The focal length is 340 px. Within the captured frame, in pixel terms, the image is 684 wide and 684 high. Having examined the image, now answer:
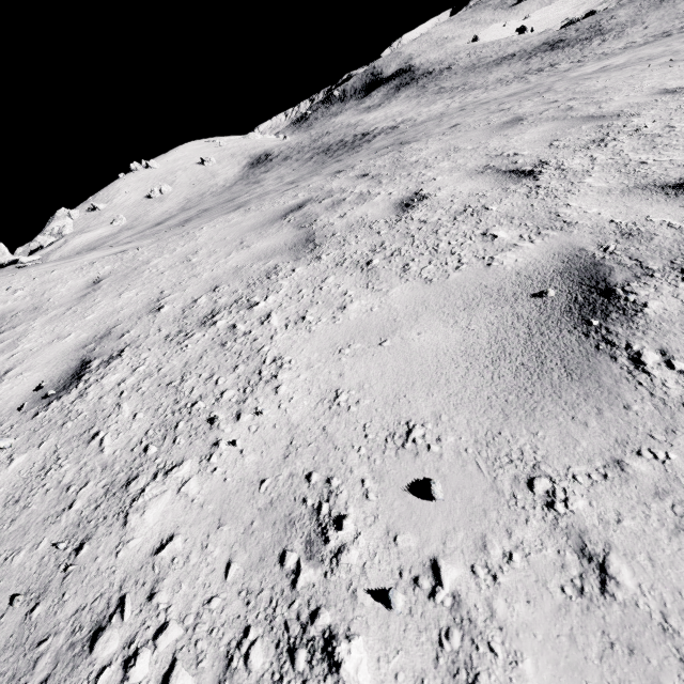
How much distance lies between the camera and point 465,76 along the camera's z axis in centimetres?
7838

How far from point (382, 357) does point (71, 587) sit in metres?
1.38

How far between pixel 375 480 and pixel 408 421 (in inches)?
10.2

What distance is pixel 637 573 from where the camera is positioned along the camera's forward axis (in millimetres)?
758

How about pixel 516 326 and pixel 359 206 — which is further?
pixel 359 206

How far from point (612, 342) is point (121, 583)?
1887mm

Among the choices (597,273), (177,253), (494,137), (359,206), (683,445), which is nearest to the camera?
(683,445)

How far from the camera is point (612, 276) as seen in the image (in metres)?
1.63

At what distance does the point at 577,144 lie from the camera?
358cm

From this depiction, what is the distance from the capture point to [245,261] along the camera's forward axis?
3459 mm

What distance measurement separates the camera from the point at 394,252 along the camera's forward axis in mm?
2586

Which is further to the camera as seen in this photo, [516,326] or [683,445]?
[516,326]

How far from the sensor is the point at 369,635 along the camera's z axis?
80cm

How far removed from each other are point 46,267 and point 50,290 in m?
1.55

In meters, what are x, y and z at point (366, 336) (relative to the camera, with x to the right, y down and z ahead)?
(0.13, -0.03, 1.79)

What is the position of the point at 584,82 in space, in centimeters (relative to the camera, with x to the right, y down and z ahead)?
(531, -569, 751)

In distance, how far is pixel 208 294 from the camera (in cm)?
296

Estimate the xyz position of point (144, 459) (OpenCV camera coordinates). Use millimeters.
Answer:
(-861, 511, 1493)

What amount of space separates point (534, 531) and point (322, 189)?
5.51 m

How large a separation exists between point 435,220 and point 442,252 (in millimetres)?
697

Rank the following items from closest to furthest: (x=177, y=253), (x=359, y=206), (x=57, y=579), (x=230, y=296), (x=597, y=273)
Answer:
(x=57, y=579), (x=597, y=273), (x=230, y=296), (x=359, y=206), (x=177, y=253)

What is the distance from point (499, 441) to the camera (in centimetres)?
110
